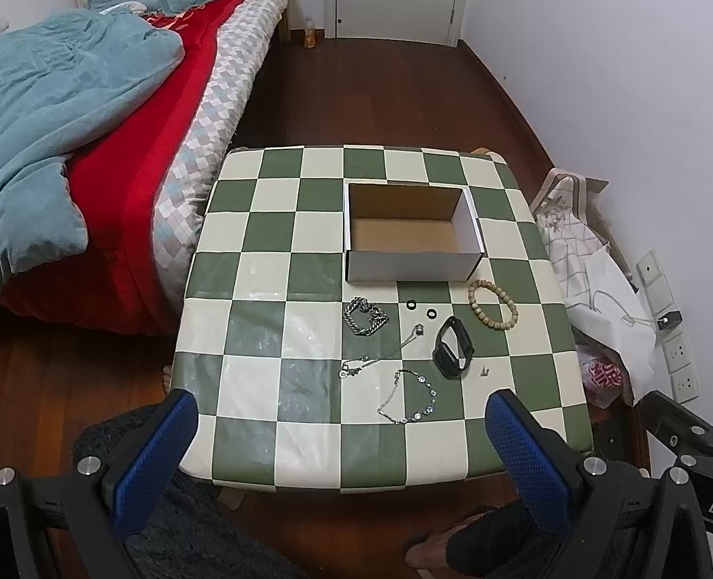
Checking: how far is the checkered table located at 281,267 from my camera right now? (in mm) I'd say 488 millimeters.
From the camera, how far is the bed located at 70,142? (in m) I'd estimate 0.471 meters.
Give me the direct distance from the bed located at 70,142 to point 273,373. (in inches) 24.0 inches or so.
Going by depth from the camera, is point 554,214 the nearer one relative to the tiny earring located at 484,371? no
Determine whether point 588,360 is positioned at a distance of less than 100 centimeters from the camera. yes
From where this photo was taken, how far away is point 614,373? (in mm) 683 millimeters or so.
